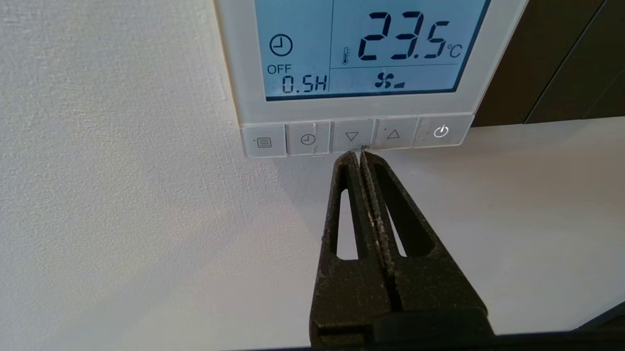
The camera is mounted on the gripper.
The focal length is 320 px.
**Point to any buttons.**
column 307, row 140

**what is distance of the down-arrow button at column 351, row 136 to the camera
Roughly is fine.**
Around 11 cm.

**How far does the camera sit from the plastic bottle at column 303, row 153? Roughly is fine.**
No plastic bottle in view.

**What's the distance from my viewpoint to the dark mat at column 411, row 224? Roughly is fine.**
Can't see any dark mat.

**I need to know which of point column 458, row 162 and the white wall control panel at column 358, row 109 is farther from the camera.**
Point column 458, row 162.

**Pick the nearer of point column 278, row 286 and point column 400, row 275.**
Point column 400, row 275.

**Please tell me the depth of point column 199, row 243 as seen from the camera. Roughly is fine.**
Around 18 cm.

